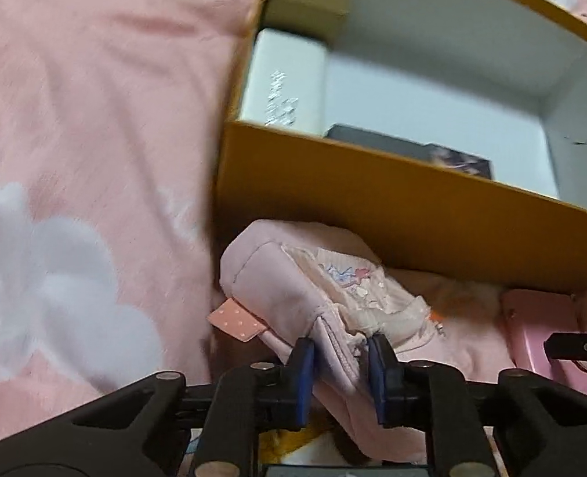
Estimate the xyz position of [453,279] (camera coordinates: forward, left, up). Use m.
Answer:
(0.287, -0.111, -0.029)

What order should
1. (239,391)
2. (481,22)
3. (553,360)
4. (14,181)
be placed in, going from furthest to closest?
(481,22)
(553,360)
(14,181)
(239,391)

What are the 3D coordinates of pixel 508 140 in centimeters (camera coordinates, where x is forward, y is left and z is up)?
(35.8, -19.6, 9.2)

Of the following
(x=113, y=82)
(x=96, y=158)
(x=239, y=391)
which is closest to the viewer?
(x=239, y=391)

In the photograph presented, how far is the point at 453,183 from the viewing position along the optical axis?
182mm

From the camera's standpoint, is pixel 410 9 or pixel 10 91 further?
pixel 410 9

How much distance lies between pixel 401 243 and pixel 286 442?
131mm

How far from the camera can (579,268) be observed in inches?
10.06

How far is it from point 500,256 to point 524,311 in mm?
70

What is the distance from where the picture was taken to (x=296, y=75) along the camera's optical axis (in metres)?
0.29

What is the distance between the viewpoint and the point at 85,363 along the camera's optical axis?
0.507 feet

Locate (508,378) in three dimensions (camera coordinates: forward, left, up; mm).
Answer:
(89, -50, -33)

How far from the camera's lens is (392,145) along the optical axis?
0.918ft

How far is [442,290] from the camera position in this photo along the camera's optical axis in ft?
0.91

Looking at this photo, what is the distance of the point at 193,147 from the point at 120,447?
180mm

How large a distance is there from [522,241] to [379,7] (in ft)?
0.75

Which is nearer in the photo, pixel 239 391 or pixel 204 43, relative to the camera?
pixel 239 391

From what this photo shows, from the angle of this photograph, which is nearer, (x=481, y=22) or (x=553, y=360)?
(x=553, y=360)

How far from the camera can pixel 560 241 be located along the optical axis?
22.1 cm

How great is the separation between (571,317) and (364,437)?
25.8cm

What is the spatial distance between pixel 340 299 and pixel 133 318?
8.5 cm

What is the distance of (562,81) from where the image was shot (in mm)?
351

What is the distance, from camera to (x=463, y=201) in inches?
7.66
